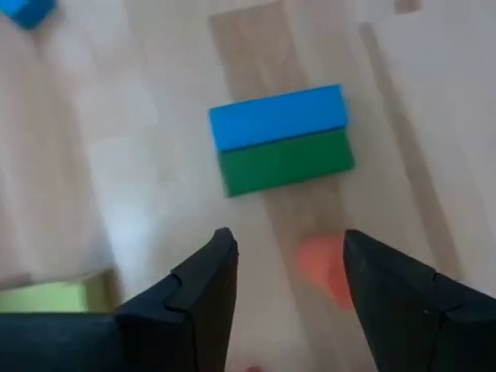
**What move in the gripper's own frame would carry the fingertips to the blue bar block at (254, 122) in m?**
0.013 meters left, 0.027 meters up, 0.087 meters forward.

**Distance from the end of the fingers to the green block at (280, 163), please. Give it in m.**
Around 0.081 meters.

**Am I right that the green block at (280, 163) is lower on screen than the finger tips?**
No.

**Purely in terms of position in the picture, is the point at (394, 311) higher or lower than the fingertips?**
Lower.

